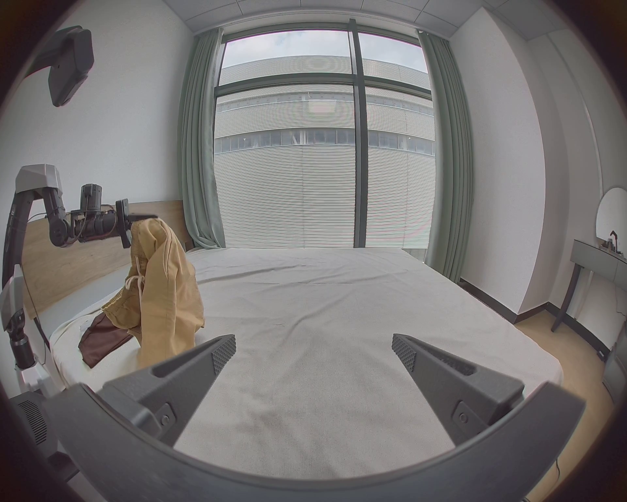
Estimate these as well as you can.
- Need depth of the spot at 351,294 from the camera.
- 711 millimeters.
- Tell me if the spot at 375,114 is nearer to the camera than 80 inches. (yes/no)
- Yes
